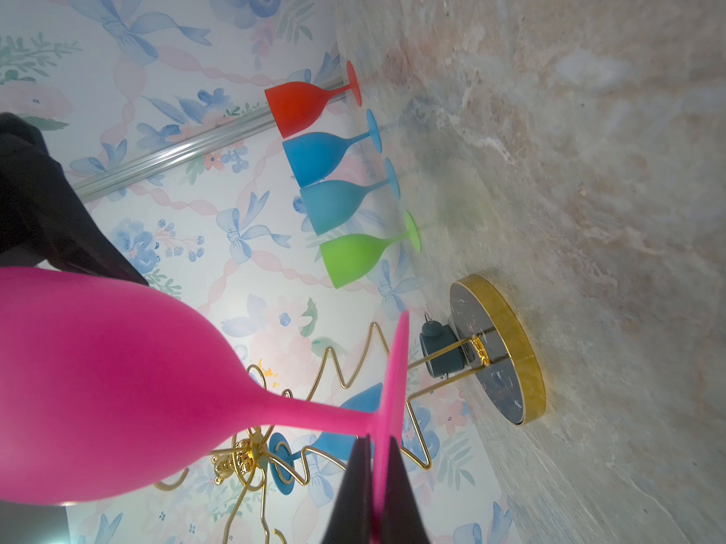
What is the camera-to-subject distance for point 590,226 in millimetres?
152

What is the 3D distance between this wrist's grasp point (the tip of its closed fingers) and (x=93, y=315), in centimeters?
9.6

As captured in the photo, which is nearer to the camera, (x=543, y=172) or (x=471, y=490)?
(x=543, y=172)

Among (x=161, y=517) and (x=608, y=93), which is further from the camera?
(x=161, y=517)

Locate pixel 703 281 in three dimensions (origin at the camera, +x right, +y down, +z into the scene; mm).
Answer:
(126, 3, 108)

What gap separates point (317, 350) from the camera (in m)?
0.73

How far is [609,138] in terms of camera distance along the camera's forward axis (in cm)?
12.7

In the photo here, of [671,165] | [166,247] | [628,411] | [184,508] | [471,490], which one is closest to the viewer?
[671,165]

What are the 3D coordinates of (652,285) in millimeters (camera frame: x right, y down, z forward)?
(127, 5, 129)

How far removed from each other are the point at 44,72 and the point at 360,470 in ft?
2.76

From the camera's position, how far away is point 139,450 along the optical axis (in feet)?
0.32

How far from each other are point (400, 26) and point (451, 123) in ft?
0.37

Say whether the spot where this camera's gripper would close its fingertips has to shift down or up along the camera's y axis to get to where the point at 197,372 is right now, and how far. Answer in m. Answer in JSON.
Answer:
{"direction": "up", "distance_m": 0.022}

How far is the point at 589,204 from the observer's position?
0.485 ft

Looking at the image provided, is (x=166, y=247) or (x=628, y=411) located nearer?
(x=628, y=411)

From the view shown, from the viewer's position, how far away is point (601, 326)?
0.17 meters

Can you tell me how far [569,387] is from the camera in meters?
0.22

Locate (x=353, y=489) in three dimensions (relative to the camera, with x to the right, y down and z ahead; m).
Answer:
(-0.002, 0.047, 0.070)

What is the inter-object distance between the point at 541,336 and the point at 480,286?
0.07 metres

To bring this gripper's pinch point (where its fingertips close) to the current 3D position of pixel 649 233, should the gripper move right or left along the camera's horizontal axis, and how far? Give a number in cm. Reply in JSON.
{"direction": "right", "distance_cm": 11.6}

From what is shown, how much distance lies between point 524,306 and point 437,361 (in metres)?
0.28

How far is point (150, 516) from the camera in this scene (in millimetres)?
696

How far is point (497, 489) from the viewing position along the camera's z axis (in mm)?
631

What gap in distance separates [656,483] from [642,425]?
0.04 meters

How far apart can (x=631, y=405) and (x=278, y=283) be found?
0.70 m

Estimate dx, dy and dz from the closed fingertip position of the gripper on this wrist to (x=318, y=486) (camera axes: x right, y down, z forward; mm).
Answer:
(-99, 393, 578)

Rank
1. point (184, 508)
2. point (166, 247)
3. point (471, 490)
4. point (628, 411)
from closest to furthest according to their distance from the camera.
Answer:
point (628, 411) → point (471, 490) → point (184, 508) → point (166, 247)
